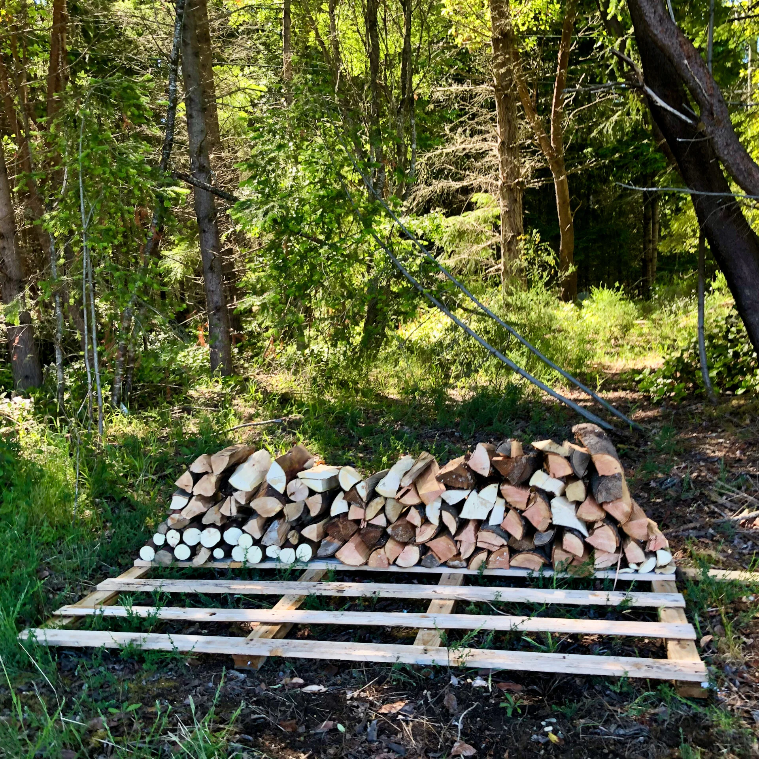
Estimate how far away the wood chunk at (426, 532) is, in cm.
380.5
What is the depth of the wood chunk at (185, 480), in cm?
413.3
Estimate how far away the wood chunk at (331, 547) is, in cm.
397.9
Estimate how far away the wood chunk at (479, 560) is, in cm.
376.4
